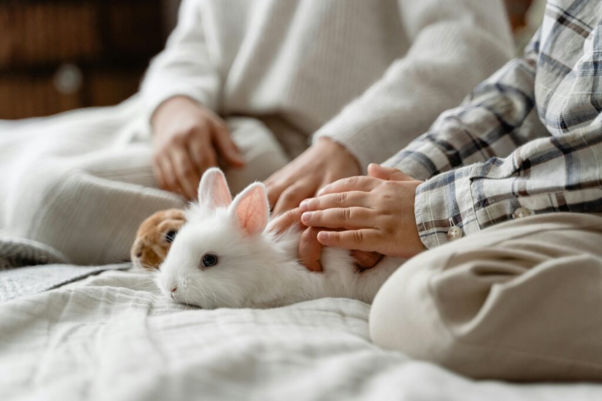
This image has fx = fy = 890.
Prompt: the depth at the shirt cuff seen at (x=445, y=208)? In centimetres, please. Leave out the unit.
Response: 89.7

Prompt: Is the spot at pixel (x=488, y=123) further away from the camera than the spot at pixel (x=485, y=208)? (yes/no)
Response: Yes

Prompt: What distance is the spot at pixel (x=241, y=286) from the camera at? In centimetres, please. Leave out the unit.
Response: 93.2

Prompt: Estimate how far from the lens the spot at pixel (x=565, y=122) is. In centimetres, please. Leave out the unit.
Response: 91.6

